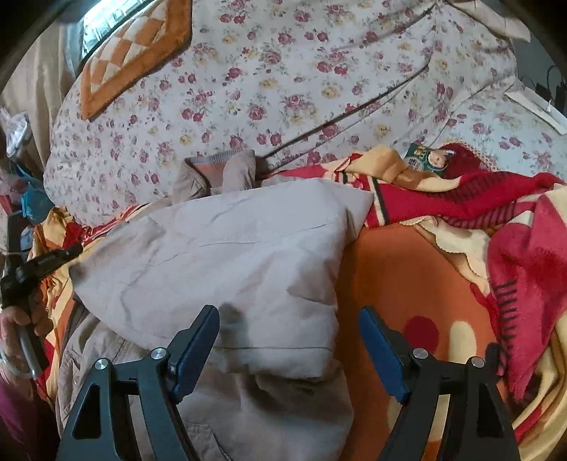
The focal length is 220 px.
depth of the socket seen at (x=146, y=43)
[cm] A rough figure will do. not in the image
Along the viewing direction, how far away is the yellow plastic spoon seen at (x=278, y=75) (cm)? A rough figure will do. not visible
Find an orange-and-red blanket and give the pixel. (x=406, y=276)
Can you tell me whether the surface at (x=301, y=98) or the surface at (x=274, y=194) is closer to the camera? the surface at (x=274, y=194)
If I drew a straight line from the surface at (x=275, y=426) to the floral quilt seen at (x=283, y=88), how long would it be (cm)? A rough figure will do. ~40 cm
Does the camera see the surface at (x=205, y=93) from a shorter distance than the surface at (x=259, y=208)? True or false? false
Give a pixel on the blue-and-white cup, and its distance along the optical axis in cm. not in view
